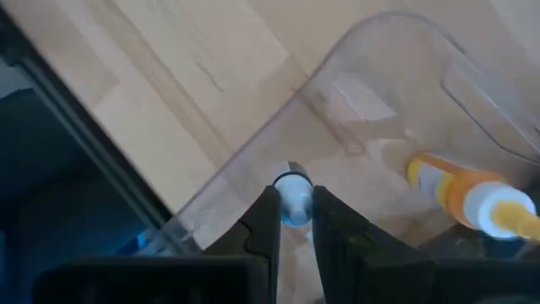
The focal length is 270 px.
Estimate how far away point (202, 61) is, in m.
0.248
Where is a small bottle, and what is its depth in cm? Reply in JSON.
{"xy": [488, 205], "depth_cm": 14.3}
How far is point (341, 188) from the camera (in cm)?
25.1
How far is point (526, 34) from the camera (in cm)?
21.1
